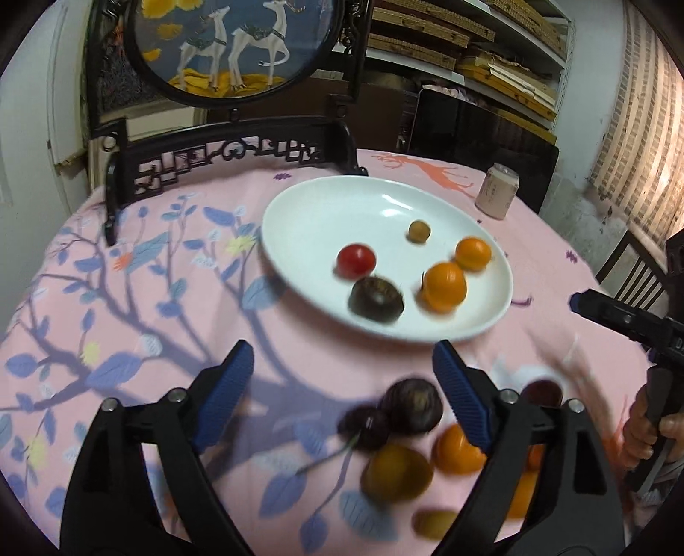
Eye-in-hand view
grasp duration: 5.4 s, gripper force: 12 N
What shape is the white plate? Round
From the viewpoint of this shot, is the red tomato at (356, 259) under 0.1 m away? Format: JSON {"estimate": false}
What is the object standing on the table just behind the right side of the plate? It is a can.
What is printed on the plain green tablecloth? The tablecloth is not plain green; it is pink with a printed tree with blue leaves.
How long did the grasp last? 5.4 s
